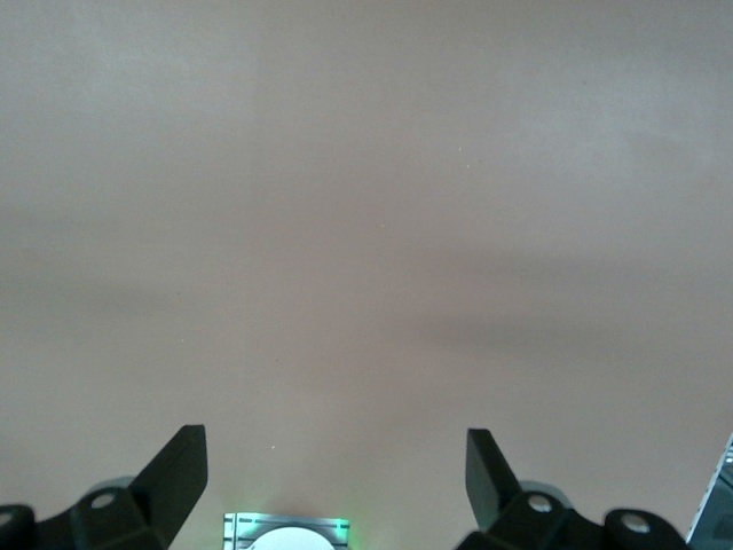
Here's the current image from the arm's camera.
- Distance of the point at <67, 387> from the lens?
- The camera is 23.9 inches from the point at <67, 387>.
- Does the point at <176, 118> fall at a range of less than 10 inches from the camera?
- No
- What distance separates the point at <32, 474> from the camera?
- Roughly 25.4 inches.
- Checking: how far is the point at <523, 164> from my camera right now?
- Its depth is about 21.5 inches.
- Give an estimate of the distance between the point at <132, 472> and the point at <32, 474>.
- Around 5.6 inches.
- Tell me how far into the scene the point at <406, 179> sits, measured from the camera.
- Roughly 21.4 inches from the viewpoint.
